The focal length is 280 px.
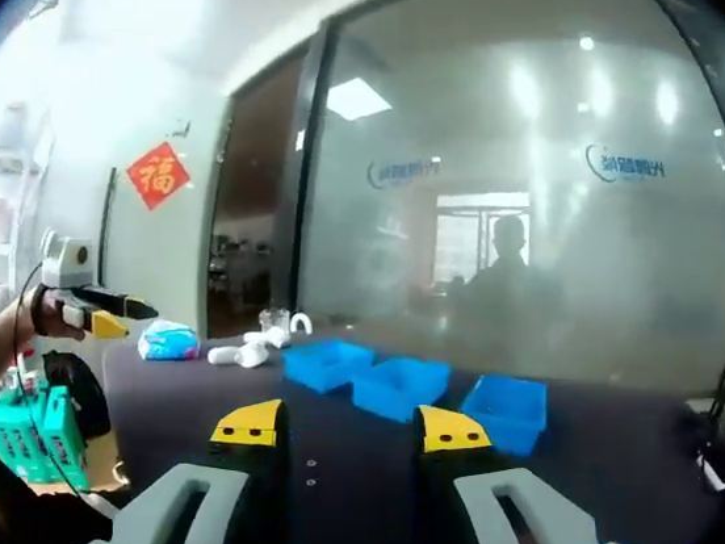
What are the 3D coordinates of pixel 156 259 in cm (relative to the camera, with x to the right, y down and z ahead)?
(-124.5, -8.1, 135.6)

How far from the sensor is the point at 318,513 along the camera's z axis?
0.591ft

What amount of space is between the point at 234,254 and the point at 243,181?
0.431m

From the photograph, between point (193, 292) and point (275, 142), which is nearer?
point (275, 142)

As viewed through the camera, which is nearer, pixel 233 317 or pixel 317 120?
pixel 317 120

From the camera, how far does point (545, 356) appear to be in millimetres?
534

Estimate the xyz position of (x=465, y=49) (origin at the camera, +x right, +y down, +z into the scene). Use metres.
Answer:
(0.334, -0.715, 0.635)

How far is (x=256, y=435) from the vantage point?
7.4 centimetres

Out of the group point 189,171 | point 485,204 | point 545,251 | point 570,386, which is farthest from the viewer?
point 189,171

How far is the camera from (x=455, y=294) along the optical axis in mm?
681

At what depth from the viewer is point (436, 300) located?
71.0 cm

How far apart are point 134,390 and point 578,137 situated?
3.512ft

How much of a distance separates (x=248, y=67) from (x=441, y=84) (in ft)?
5.007

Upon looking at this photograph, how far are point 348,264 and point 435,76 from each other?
683 millimetres

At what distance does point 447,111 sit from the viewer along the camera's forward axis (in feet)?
2.261

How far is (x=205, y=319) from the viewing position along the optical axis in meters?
1.617

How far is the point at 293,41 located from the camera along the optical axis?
46.02 inches
